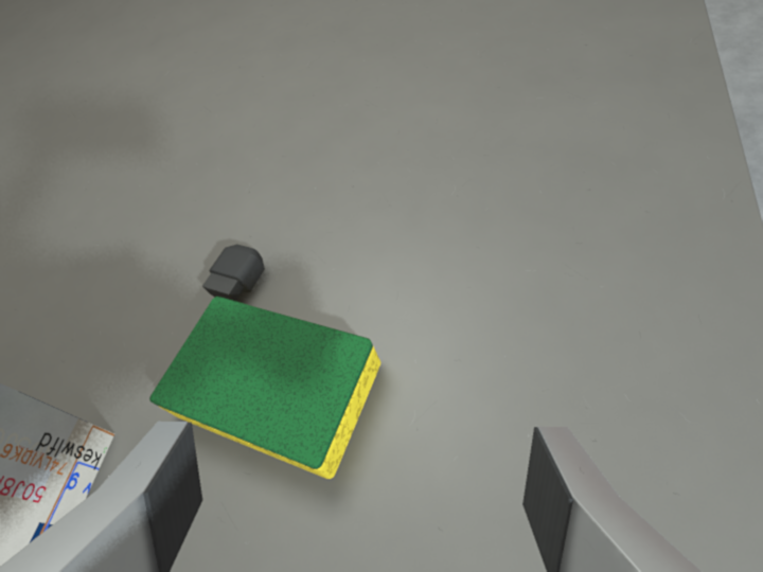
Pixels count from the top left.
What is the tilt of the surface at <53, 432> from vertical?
0°
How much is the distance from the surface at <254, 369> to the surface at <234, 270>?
8.1 centimeters
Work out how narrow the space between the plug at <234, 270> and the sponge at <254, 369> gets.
0.8 centimeters
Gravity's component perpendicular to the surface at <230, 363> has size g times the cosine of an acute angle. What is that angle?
0°
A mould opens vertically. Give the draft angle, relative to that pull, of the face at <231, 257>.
90°
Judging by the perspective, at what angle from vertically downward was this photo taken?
35°
